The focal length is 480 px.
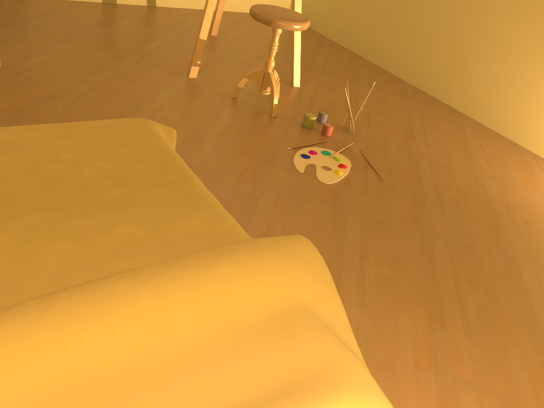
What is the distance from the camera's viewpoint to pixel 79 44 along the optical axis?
10.3ft

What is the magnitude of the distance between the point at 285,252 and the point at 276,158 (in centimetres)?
141

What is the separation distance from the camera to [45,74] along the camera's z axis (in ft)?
8.69

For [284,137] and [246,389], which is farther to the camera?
[284,137]

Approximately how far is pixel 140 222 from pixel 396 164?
188 centimetres

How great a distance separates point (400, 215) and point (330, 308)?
126cm

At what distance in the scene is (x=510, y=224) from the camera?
239 centimetres

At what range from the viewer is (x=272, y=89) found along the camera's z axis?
2811 millimetres

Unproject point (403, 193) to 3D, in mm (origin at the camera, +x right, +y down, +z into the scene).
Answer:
(667, -55, 2419)

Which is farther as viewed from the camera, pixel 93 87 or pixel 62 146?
pixel 93 87

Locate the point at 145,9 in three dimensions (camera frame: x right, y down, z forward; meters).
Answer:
(-1.10, -1.70, 4.16)

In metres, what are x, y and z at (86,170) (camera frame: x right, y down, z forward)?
(-0.48, -0.09, 1.24)

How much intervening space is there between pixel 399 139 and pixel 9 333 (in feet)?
8.60

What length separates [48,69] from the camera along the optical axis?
2720mm

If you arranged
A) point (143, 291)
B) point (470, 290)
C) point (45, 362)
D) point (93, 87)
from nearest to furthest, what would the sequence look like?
point (45, 362), point (143, 291), point (470, 290), point (93, 87)

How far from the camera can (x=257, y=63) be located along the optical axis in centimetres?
360

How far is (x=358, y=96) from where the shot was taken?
349cm

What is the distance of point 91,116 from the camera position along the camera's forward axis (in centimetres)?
237

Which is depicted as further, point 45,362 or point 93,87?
point 93,87

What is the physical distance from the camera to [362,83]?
3760mm

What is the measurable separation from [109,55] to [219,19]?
1.11 metres

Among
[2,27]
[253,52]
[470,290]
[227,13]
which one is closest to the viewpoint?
[470,290]

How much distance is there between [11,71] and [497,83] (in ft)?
10.4
